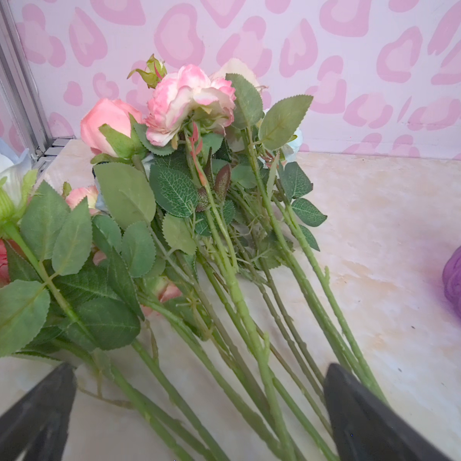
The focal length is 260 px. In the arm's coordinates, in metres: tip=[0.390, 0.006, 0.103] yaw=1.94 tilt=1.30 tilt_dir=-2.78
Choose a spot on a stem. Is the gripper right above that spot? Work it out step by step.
Stem: pixel (174, 396)
Where the gripper would land: (192, 435)
Gap right in the picture ≈ -0.012 m
Gap up in the picture ≈ 0.016 m
Picture right, in the arm's axes = (cos(yaw), sin(yaw)) = (cos(1.94), sin(1.94)) = (-0.361, 0.933)
Picture up, in the arm's axes = (-sin(yaw), cos(yaw)) = (-0.933, -0.361)
Move = gap right × picture right + gap up × picture up = -0.012 × (-0.361, 0.933) + 0.016 × (-0.933, -0.361) = (-0.011, -0.017) m
New position = tip + move = (0.390, 0.006) + (-0.011, -0.017) = (0.379, -0.011) m
Length of the move = √((-0.011)² + (-0.017)²) = 0.02025 m
Lined up (within 0.02 m)? 0.02025 ≥ 0.02, so no
